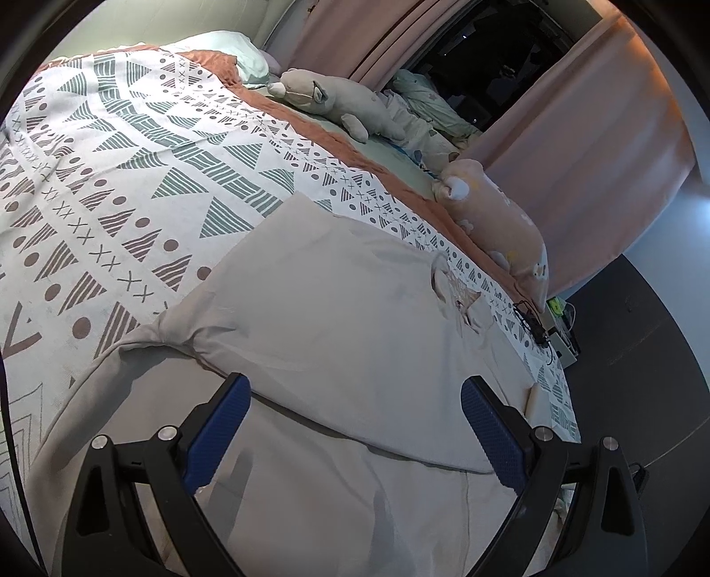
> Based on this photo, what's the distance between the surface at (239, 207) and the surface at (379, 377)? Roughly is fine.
25 centimetres
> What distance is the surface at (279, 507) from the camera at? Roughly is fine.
13 centimetres
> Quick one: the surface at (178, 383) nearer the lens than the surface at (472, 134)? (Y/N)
Y
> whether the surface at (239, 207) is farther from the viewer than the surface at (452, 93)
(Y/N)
N
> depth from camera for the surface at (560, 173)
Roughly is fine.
101 centimetres
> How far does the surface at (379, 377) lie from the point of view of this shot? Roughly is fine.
25 centimetres
